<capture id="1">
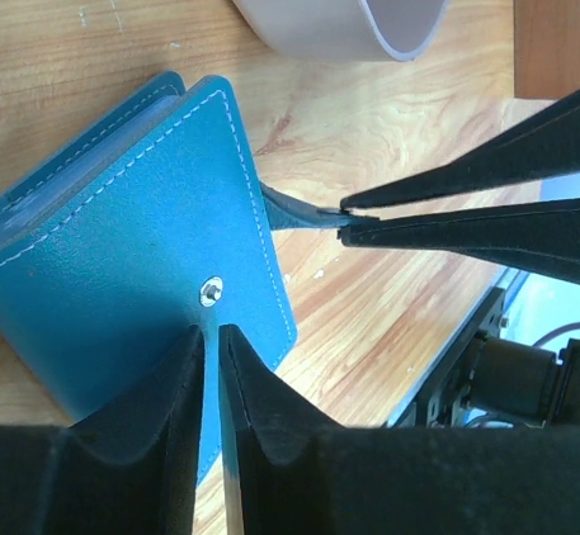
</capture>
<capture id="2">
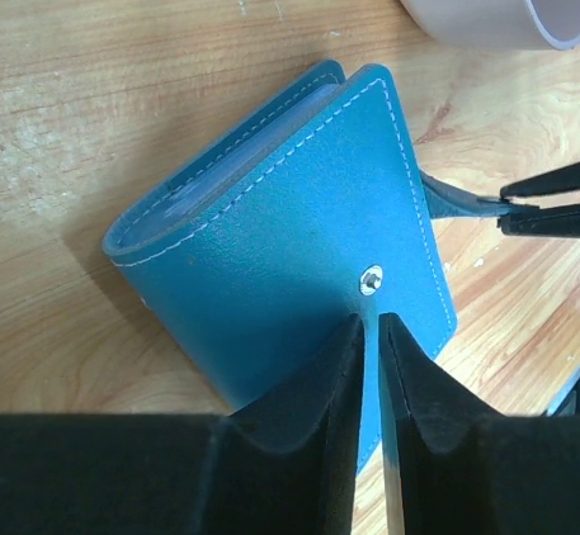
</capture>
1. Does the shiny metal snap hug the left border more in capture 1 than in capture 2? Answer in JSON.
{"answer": "yes"}
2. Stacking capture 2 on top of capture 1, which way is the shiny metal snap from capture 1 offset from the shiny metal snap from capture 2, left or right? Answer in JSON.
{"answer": "left"}
